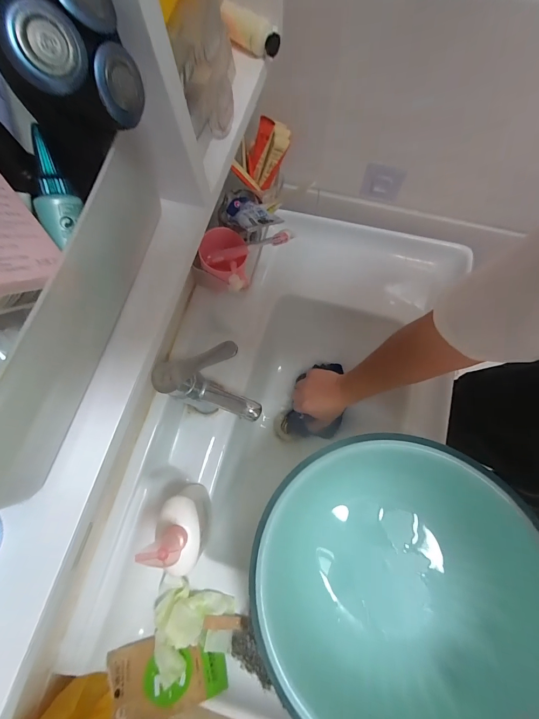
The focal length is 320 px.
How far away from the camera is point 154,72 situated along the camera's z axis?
0.551 feet

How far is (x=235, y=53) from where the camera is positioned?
0.30 metres

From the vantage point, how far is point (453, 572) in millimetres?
441

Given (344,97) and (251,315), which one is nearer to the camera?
(344,97)

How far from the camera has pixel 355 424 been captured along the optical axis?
24.03 inches

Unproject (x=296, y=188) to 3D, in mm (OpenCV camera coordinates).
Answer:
(53, -330, 613)

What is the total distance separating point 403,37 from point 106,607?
87.0 cm

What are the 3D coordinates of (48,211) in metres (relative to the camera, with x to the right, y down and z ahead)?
(-0.121, -0.081, 0.174)

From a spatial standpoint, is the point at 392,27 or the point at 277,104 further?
the point at 277,104

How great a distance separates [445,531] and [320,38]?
0.67 m

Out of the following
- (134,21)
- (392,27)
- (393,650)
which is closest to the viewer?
(134,21)

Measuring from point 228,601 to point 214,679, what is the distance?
90 millimetres

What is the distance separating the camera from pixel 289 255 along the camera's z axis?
0.64 m

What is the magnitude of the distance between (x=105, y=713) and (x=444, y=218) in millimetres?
938

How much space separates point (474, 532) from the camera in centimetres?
44.1

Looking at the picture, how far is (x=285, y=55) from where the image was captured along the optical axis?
40.8cm

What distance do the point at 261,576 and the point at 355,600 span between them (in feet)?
0.53

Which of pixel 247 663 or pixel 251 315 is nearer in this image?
pixel 247 663

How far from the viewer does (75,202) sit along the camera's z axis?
0.18 metres

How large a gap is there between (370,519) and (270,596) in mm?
182

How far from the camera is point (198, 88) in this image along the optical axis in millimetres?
235

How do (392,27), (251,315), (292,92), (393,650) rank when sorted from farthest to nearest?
(251,315)
(292,92)
(393,650)
(392,27)

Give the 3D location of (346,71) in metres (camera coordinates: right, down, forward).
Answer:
(0.105, -0.393, 0.433)
